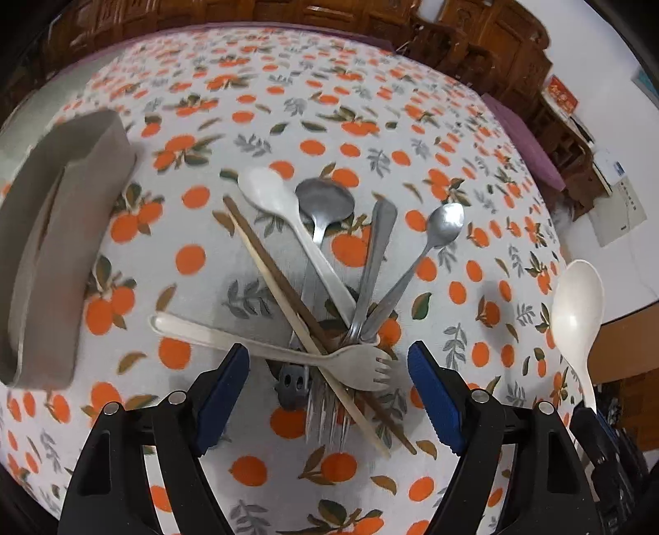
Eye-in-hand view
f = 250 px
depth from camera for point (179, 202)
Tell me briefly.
Roughly 0.152 m.
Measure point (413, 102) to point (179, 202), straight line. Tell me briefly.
About 0.332 m.
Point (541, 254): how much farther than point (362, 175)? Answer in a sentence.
Depth difference is 0.045 m.
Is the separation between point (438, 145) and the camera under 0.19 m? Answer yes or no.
No.
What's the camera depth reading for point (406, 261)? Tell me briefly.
Approximately 0.179 m.
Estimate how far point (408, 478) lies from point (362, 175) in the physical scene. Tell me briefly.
Around 0.233 m.
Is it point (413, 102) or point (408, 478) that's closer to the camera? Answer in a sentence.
Pretty sure it's point (408, 478).
